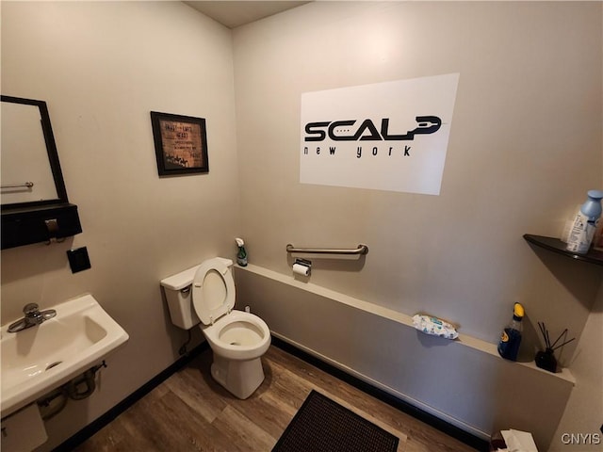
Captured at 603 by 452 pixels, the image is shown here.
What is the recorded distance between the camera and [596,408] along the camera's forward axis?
96 cm

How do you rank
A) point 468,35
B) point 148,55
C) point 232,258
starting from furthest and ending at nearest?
point 232,258
point 148,55
point 468,35

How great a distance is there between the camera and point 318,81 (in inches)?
59.8

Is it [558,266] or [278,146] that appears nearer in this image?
[558,266]

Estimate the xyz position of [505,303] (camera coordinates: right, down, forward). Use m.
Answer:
(1.05, 0.40, 1.25)

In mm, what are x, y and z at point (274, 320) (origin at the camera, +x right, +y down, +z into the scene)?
(-231, 815, 2094)

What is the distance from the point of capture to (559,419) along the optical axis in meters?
1.18

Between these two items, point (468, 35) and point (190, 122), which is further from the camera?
point (190, 122)

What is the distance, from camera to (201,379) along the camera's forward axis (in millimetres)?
1827

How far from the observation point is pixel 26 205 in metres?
1.06

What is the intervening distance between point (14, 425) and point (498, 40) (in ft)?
8.59

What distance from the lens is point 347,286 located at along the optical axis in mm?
1731

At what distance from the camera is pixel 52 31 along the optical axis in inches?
41.4

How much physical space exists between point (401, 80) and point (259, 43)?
1036mm

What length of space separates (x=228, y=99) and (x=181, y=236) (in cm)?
110

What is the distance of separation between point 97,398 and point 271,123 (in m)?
2.05

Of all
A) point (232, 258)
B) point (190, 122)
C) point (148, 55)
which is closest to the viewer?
point (148, 55)

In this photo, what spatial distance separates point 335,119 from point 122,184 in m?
1.30

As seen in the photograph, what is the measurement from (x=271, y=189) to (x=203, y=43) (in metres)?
1.06

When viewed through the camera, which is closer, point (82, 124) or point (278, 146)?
point (82, 124)

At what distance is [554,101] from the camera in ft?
3.33

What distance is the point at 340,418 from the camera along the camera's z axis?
1569 millimetres

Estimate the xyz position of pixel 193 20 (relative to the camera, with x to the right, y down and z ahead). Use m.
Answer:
(-0.69, -1.31, 1.55)
